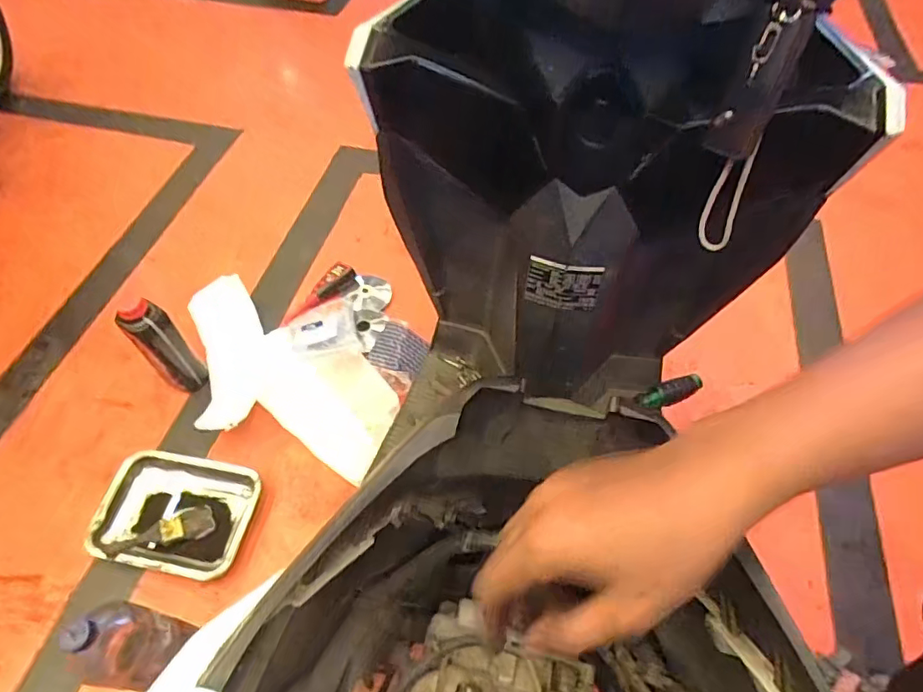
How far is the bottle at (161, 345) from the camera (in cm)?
103.0
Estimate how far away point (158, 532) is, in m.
0.906
